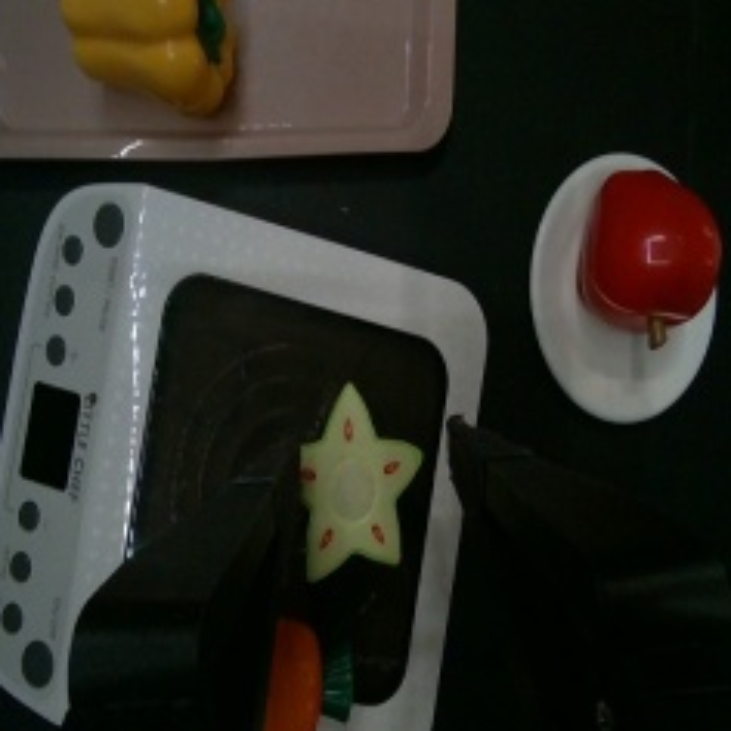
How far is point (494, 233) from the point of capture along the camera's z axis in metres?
0.229

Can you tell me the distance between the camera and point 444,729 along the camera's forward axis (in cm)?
20.6

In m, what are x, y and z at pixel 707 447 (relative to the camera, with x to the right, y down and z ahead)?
(0.172, 0.031, 0.240)

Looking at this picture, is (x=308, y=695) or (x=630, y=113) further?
(x=630, y=113)

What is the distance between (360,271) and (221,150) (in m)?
0.074

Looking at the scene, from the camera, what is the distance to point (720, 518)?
0.789 ft

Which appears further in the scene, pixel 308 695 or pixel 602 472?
pixel 602 472

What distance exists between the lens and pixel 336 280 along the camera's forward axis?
19.4 cm

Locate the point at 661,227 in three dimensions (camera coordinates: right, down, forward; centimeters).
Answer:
(12.0, -4.2, 19.5)

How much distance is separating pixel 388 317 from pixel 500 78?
11.1 cm

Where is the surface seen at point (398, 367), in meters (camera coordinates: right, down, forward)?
(0.013, 0.001, 0.199)

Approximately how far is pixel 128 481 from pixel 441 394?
4.95 inches

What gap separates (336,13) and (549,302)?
5.48 inches

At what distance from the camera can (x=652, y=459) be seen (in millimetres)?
236

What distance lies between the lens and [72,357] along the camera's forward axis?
7.25 inches

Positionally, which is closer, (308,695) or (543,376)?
(308,695)

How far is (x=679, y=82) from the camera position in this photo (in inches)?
9.57

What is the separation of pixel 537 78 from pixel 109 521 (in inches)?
9.54

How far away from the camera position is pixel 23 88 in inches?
8.22

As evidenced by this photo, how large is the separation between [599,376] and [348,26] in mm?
167

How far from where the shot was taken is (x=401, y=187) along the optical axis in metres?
0.224
